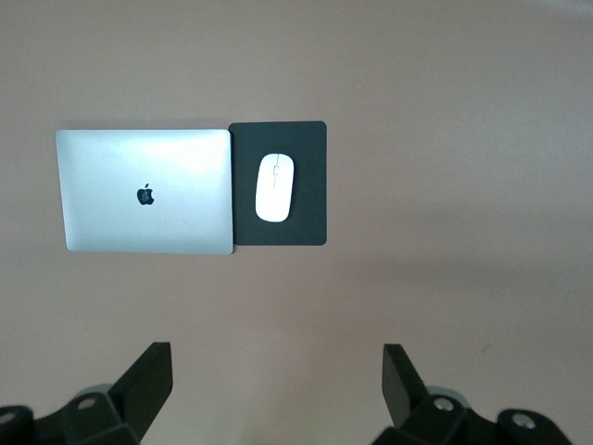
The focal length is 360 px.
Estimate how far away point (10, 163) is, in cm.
62.3
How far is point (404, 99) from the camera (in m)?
0.577
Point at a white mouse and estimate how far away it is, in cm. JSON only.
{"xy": [276, 167], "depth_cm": 59.0}
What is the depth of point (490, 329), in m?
0.630
